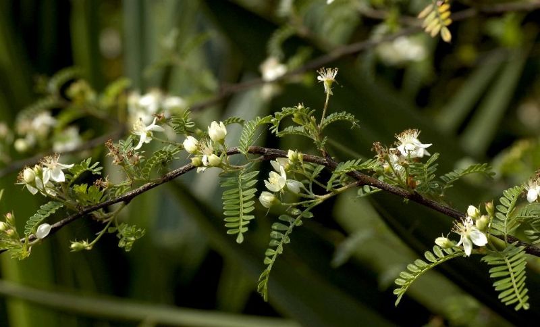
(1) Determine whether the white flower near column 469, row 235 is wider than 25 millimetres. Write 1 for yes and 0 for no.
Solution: 0
